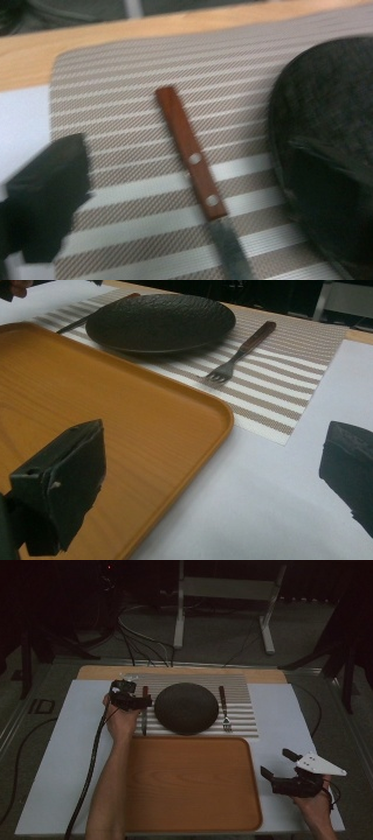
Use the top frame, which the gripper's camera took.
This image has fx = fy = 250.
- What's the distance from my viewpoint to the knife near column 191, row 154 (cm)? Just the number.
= 16
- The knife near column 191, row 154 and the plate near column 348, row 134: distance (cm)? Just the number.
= 10
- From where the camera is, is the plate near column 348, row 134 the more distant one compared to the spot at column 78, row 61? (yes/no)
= no
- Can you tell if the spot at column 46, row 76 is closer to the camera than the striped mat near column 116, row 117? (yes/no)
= no
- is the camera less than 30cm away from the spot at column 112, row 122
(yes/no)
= yes
